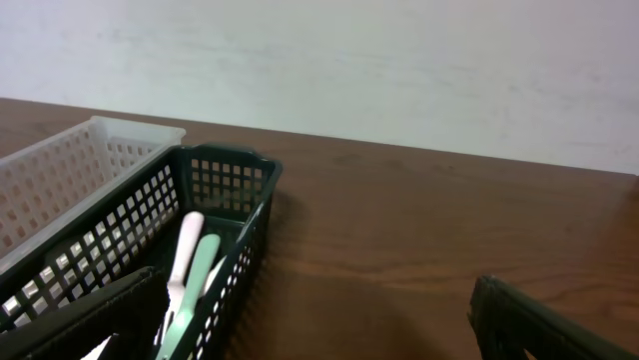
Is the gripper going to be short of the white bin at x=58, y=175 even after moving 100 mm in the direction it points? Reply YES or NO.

YES

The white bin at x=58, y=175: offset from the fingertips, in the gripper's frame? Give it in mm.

left by 290 mm, down by 74 mm and forward by 253 mm

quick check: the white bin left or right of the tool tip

left

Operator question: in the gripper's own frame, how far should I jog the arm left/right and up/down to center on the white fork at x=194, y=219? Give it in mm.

left by 145 mm and down by 129 mm

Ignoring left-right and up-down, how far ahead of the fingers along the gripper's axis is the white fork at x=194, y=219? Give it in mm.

251 mm

